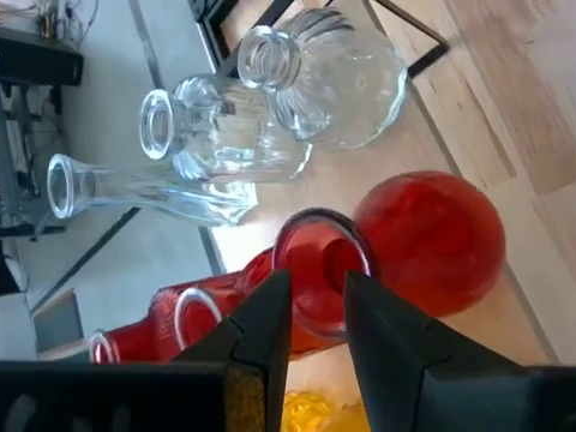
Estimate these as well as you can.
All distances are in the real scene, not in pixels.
est. distance pixel (10, 298) to pixel (469, 354): 5.893 m
distance from camera to pixel (413, 159): 0.207 m
sensor-to-pixel (10, 298) distance: 4.729 m
lens-to-pixel (17, 91) distance: 3.550 m
more distant: pixel (426, 155) or pixel (129, 316): Pixel (129, 316)
